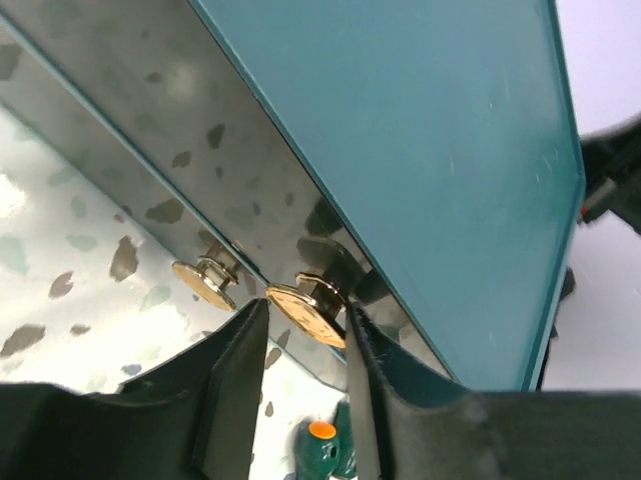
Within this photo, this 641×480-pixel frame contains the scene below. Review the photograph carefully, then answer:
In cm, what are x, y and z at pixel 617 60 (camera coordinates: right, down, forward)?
(42.4, -26.7, 56.3)

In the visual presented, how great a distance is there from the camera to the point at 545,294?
0.26 m

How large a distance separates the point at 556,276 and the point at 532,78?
0.13 meters

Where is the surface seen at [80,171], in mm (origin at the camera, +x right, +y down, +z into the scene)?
(-125, -36, 195)

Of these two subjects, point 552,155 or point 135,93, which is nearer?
point 135,93

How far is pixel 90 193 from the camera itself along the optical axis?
202 mm

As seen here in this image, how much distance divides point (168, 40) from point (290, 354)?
25.4 cm

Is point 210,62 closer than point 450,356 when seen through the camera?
Yes

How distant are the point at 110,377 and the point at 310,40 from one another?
20.8 cm

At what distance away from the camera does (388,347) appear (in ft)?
0.32

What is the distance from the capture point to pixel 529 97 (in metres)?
0.22

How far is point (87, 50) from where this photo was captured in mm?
104

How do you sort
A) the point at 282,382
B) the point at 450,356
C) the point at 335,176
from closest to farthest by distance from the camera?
1. the point at 335,176
2. the point at 450,356
3. the point at 282,382

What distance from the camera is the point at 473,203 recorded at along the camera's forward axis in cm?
16.8

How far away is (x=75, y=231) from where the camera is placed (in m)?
0.20

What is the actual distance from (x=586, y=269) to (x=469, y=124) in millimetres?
653

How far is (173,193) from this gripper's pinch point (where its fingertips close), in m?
0.07

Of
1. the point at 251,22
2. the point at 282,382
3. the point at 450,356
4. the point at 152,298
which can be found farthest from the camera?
the point at 282,382

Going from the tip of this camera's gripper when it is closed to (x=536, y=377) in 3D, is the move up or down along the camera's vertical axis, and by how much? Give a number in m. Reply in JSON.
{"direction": "down", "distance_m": 0.058}

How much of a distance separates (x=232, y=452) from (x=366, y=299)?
0.234 feet

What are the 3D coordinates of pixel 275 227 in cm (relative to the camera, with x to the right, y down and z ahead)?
(-1.7, -0.5, 13.0)

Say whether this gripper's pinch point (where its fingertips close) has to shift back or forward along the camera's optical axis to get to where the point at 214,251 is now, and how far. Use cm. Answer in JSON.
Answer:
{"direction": "forward", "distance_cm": 3.6}

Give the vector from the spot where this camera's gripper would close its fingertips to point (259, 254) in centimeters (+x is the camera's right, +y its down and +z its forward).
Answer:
(-1.9, -2.0, 0.9)

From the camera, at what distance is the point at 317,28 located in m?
0.09

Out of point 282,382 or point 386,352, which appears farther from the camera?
point 282,382

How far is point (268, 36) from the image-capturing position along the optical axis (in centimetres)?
8.2

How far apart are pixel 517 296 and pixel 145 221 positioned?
0.21 meters
